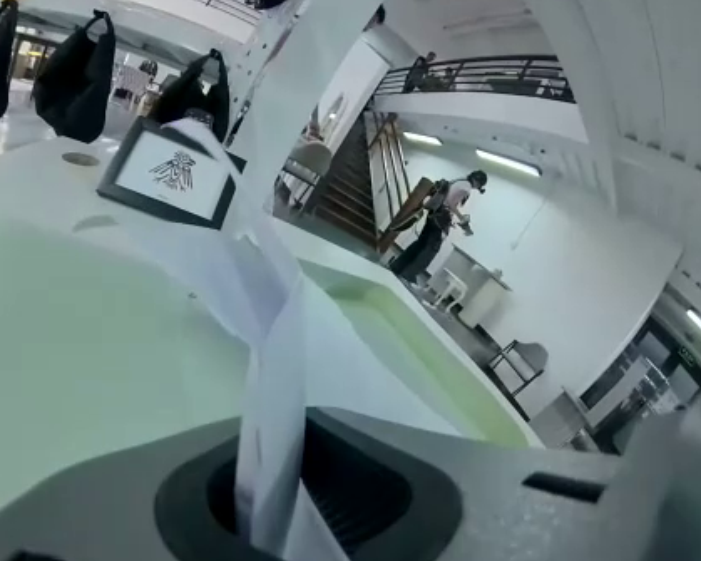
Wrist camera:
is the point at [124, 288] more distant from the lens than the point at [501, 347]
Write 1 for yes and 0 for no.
0

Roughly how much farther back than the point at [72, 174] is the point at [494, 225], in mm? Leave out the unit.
3519

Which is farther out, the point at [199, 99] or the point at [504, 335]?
point at [504, 335]

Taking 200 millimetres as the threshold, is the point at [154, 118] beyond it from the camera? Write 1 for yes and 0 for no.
1

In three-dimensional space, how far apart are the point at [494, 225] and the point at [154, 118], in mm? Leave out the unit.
4258

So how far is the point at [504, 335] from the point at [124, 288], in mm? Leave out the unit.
3871

